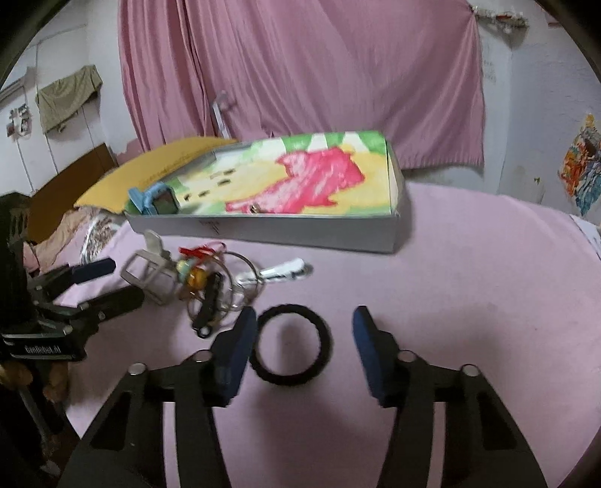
> What is the Euclidean distance between the surface at (350,64) and the surface at (247,127) in millimetres? A rough figure will do.
798 millimetres.
> What is the Euclidean distance between the surface at (231,319) and the surface at (428,170) in millimetres? A rough figure will do.
1489 millimetres.
> What is the Euclidean distance between the surface at (379,137) and the surface at (351,317) in millimetres? A rough figure will do.
325 millimetres.
> What depth does the camera see the surface at (350,64) at in millimetres? A rough figure will do.
986 millimetres.
> Could you check which is nearer to the camera, the surface at (428,170) or the surface at (231,319)?
The surface at (231,319).
> How much distance separates the camera from the surface at (299,56) in millimetres? A rough figure will do.
1024 millimetres.
> what is the distance from camera to the surface at (247,127) minus the distance to the surface at (351,317)
Report lengths in millimetres. A rough figure will do.
1234 millimetres.
